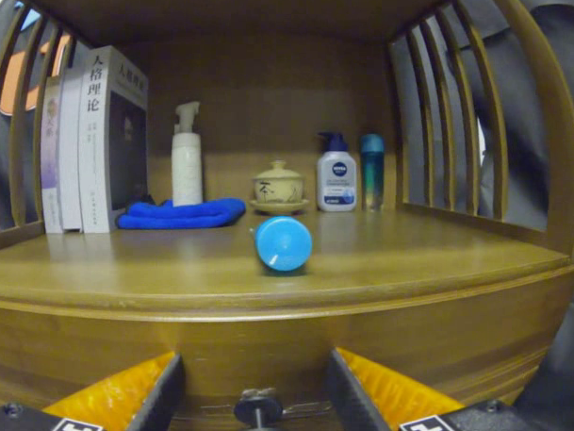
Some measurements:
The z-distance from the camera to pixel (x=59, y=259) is 18.5 cm.
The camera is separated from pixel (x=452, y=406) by 7.5 cm.
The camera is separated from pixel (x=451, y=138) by 34.8 cm.
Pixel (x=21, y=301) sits 11.3 cm from the camera.
